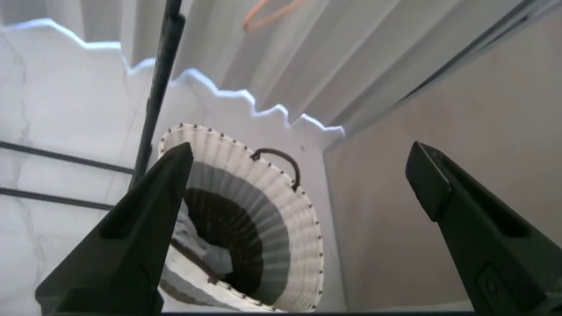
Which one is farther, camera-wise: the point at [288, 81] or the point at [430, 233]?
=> the point at [288, 81]
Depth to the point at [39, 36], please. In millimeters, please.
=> 1084 mm
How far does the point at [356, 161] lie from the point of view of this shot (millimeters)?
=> 1361 mm
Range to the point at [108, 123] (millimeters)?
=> 1061 mm
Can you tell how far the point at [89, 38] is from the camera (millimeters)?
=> 1137 mm
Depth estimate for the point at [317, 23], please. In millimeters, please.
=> 1066 mm
